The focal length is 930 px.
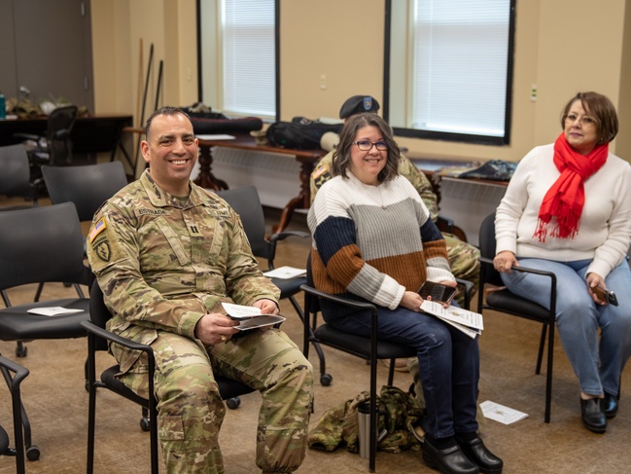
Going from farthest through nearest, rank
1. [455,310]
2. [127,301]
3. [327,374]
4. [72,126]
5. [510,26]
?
1. [72,126]
2. [510,26]
3. [327,374]
4. [455,310]
5. [127,301]

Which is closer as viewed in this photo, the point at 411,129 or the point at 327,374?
the point at 327,374

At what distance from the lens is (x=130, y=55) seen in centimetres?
1006

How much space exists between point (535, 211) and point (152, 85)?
6.59 m

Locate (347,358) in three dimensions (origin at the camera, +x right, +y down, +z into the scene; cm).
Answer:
(15, 58, 442)

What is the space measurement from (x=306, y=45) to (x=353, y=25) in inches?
25.3

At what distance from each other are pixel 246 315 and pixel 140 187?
543 millimetres

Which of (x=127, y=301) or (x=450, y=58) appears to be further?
(x=450, y=58)

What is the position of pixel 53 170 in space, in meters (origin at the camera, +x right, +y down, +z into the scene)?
(-1.36, -0.34, 4.87)

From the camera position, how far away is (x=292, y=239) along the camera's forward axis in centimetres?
729

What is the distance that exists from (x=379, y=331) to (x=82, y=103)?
780 centimetres

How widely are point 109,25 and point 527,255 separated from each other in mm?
7619

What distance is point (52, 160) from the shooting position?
26.6 feet

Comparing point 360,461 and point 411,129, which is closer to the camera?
point 360,461

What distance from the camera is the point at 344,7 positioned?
7534mm

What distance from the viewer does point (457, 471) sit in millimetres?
3137

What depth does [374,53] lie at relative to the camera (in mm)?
7342

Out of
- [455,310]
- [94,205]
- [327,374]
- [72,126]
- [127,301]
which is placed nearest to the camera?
[127,301]

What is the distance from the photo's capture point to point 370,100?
4.81 meters

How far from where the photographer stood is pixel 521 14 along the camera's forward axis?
630 cm

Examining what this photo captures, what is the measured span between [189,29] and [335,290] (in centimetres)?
668

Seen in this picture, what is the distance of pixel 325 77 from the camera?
7846 mm

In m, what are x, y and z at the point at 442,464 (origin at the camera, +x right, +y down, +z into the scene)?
(0.44, 0.78, 3.18)
